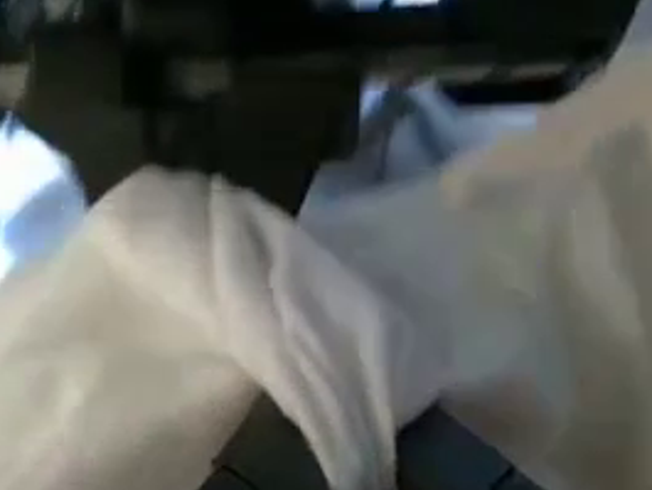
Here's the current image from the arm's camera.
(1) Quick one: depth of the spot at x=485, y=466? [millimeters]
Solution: 74 millimeters
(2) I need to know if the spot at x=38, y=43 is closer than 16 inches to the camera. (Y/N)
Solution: Y
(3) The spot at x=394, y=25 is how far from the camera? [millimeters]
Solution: 189 millimeters
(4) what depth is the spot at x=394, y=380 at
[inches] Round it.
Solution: 3 inches
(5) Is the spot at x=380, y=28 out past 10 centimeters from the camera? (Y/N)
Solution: Y
